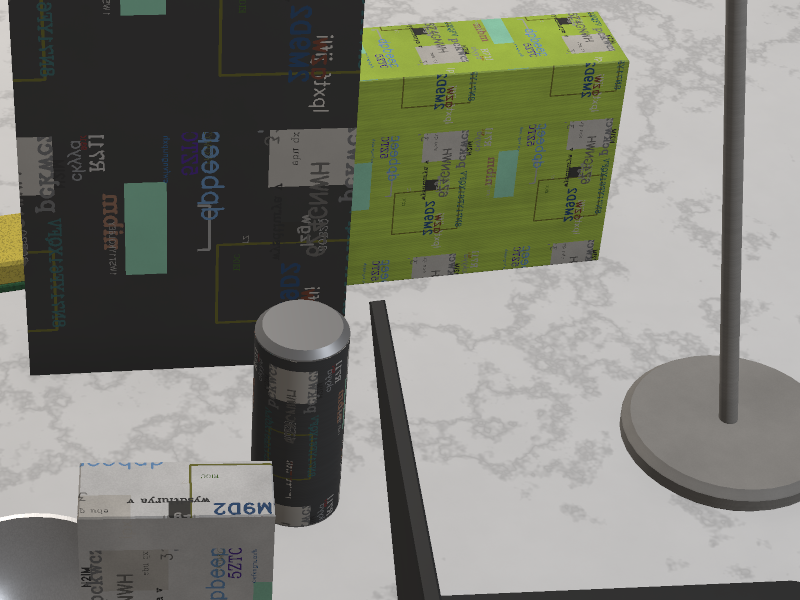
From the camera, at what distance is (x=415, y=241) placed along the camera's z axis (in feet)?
4.446

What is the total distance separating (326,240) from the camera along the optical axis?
1239 mm

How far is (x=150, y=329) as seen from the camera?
1.260 m

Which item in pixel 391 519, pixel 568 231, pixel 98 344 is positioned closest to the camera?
pixel 391 519

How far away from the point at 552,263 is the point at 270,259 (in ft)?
0.797

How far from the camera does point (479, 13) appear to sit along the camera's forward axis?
5.479 feet

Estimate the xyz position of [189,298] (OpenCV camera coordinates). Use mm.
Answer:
(-131, -1, 1250)

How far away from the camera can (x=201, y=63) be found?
1.147 m

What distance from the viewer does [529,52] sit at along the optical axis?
1306 millimetres

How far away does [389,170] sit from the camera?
51.70 inches

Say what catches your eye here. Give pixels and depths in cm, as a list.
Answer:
- can (301, 407): 111.5 cm

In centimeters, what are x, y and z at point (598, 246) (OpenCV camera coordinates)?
(13.8, -3.7, 139.8)

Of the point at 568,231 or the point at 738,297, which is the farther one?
the point at 568,231

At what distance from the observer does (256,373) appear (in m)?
1.121

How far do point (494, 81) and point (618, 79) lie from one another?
3.37 inches

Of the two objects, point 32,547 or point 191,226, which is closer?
point 32,547

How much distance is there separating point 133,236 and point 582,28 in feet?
1.110

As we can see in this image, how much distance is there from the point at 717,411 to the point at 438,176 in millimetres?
240
